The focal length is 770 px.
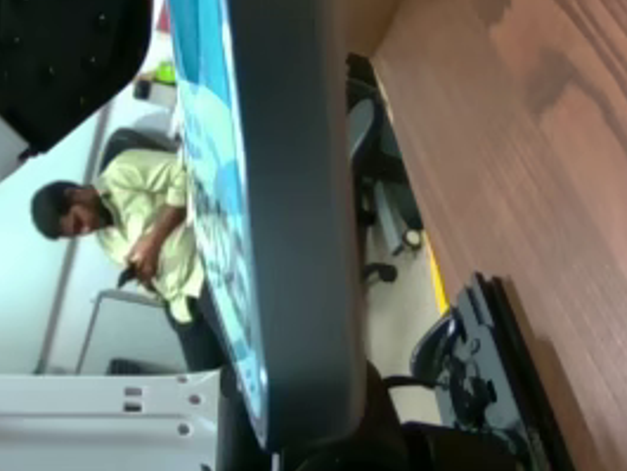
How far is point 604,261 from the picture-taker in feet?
1.408

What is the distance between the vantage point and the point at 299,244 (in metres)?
0.051

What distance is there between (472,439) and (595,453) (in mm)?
61

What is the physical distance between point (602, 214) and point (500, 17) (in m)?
0.215

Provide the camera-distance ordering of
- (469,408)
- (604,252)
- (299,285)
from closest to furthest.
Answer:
(299,285)
(604,252)
(469,408)

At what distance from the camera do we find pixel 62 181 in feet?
8.277

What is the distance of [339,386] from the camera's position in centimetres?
5.5

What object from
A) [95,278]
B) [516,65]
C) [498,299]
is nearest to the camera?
[498,299]

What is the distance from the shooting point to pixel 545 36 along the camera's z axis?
0.530 m

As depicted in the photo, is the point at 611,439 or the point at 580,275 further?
the point at 580,275

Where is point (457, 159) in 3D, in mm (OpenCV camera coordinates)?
(110, -59, 609)

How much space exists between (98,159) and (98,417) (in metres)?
2.334

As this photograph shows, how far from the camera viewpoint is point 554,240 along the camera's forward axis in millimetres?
475

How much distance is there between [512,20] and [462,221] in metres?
0.151

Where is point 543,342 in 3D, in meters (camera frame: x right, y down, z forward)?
(0.134, 0.063, 0.465)

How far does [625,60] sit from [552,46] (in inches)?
3.07

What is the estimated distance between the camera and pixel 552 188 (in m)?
0.486

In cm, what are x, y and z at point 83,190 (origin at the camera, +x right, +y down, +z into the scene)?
(-76.1, -14.8, 248.1)

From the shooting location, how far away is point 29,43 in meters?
0.233

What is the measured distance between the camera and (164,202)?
2452mm

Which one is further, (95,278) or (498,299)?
(95,278)

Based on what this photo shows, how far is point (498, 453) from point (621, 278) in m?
0.112

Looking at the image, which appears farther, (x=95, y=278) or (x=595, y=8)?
(x=95, y=278)
